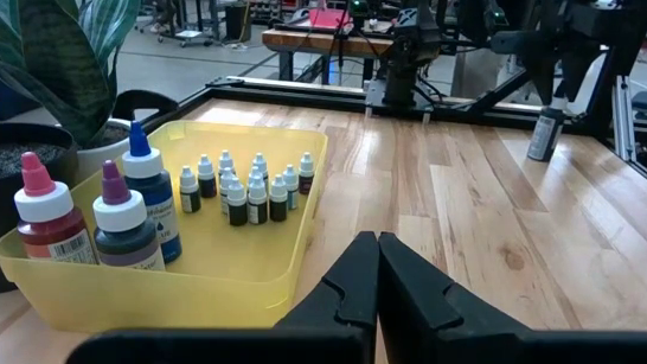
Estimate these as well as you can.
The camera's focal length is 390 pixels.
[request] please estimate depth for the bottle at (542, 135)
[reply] Looks like 21.7 inches.
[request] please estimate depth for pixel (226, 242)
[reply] Looks like 14.3 inches.
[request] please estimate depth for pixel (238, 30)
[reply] Looks like 169.2 inches.
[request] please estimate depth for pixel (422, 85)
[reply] Looks like 29.8 inches.
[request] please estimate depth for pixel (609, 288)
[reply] Looks like 12.5 inches.
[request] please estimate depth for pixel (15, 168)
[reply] Looks like 12.5 inches.
